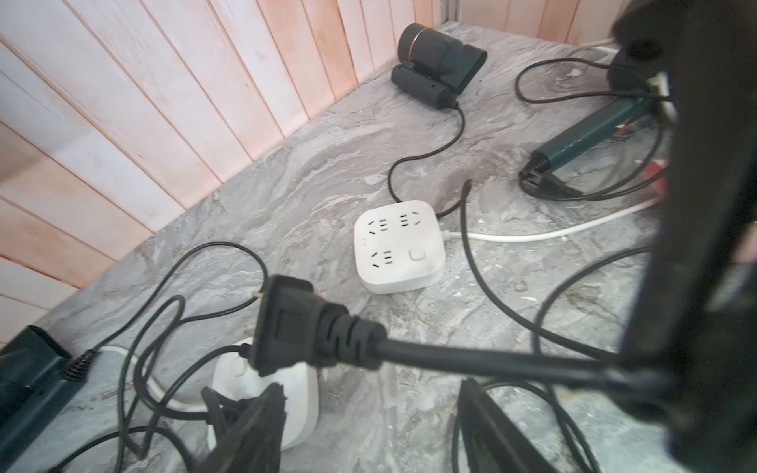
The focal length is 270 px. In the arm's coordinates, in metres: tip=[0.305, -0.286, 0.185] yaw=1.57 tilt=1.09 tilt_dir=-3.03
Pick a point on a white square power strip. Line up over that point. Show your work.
White square power strip: pixel (400, 255)
Spot straight below the gripper: (415, 419)
Error right in the picture ≈ 0.001 m
Error up in the picture ≈ 0.137 m
Picture right, in the arm's axes = (cos(yaw), sin(yaw)) = (cos(1.57), sin(1.57)) = (0.001, 1.000)
Picture up, in the arm's axes = (-sin(yaw), cos(yaw)) = (-1.000, 0.001)
Move = error right × picture right + error up × picture up = 0.001 × (0.001, 1.000) + 0.137 × (-1.000, 0.001) = (-0.137, 0.001) m
New position = tip + move = (0.305, -0.286) + (-0.137, 0.001) = (0.168, -0.285) m
Distance to move = √((-0.137)² + 0.001²) = 0.137 m
Lined up before moving (within 0.02 m)? 0.137 ≥ 0.02, so no
